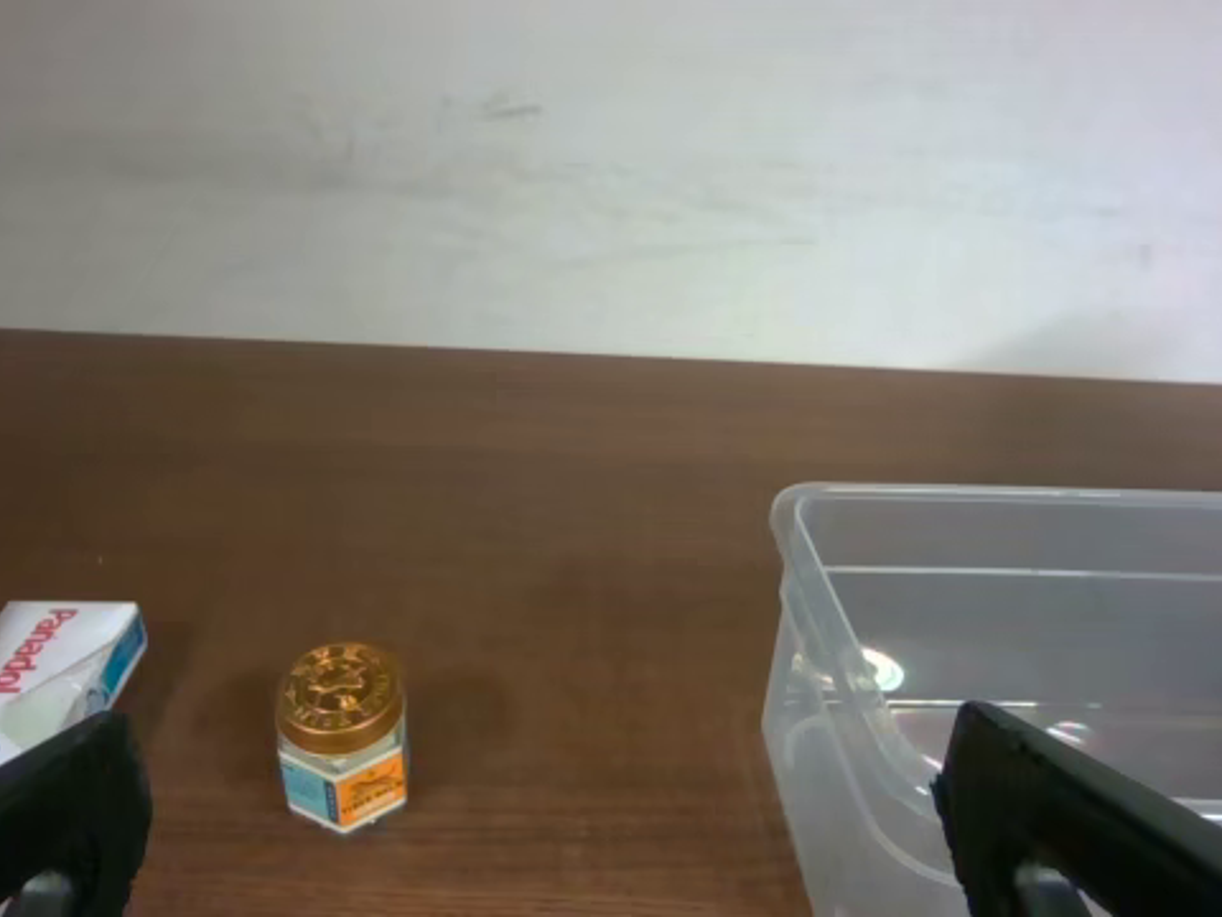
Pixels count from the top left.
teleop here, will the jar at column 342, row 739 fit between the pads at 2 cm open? No
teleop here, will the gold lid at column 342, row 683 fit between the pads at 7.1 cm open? Yes
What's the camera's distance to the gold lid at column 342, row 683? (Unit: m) Approximately 0.26 m.
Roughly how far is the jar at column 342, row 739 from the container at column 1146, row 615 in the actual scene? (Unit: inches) roughly 12 in
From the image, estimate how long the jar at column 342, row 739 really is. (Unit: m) I'd say 0.06 m.
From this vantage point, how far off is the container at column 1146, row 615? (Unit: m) 0.31 m.
